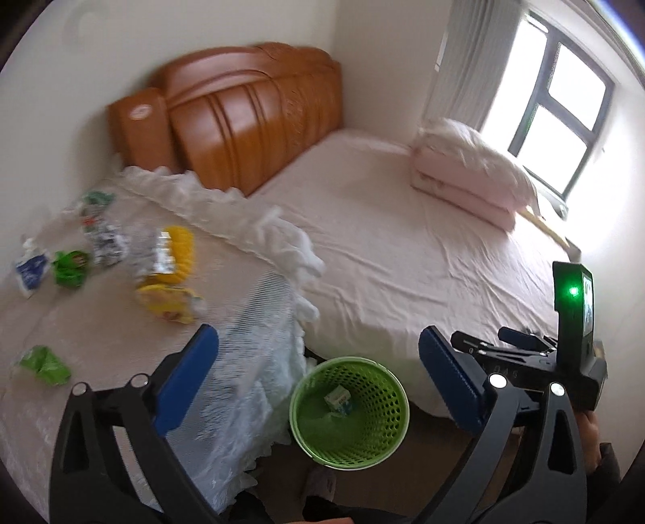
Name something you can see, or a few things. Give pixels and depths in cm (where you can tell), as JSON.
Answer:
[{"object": "bed", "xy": [403, 249], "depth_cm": 84.6}, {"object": "lone green wrapper", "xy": [40, 363]}, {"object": "foil wrapper", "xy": [105, 237], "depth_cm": 27.2}, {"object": "green mesh bin", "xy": [349, 410]}, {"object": "lace-covered table", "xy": [100, 346]}, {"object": "white pouch", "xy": [31, 270]}]

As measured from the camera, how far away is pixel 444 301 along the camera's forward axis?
717 mm

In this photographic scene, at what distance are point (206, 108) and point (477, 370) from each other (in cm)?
80.3

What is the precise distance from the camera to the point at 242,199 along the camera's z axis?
1.251ft

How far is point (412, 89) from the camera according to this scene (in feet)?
4.156

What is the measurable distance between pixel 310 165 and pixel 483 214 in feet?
2.999

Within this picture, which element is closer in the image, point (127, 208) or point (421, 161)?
point (127, 208)

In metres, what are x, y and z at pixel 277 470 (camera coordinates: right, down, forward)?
(-0.155, 0.804, 0.702)

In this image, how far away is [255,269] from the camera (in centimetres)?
32.1

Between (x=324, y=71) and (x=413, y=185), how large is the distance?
835 millimetres

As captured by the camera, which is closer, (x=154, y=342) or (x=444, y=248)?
(x=154, y=342)

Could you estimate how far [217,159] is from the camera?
0.669m

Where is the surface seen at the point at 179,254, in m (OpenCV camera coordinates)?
(-0.174, -0.011, 0.280)

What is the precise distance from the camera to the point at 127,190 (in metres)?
0.408

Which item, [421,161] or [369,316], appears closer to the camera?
[369,316]

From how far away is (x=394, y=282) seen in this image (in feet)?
2.427

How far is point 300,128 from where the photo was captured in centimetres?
106.2

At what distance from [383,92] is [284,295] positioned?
1.640 m
